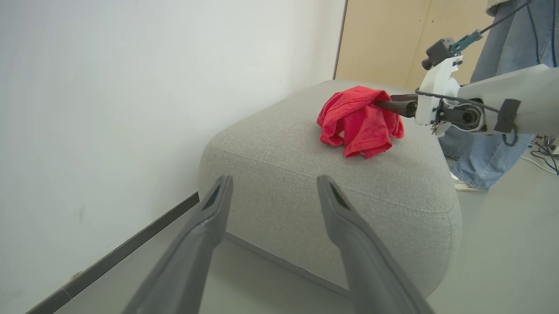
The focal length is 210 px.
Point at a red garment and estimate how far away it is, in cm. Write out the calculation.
Position in the image: (350, 114)
Edge pixels: (344, 91), (372, 156)
Apparent span = sqrt((372 - 344)**2 + (156 - 91)**2) = 71 px
Physical span ~ 14.1 cm
Distance from the camera = focal length * physical span / apparent span = 210 * 14.1 / 71 = 41.7 cm
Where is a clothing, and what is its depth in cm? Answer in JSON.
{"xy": [486, 158], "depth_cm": 85.8}
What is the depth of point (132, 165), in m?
0.56
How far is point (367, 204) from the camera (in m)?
0.37
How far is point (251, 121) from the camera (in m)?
0.58
